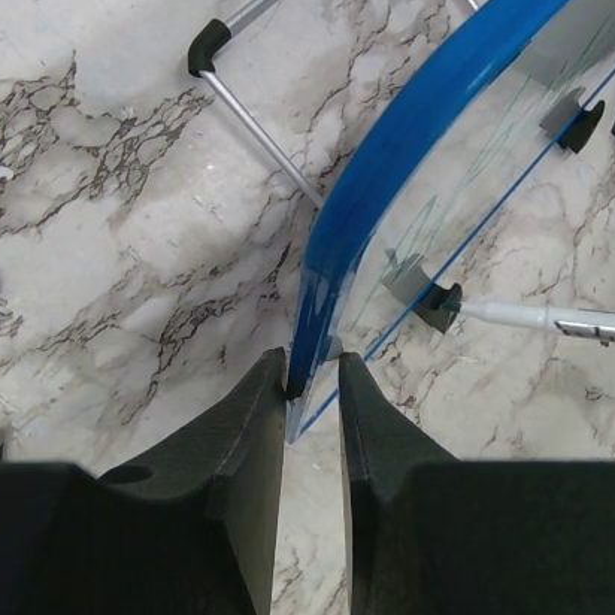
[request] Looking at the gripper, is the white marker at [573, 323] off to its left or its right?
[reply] right
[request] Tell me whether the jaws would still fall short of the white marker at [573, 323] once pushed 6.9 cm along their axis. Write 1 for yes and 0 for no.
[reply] 0
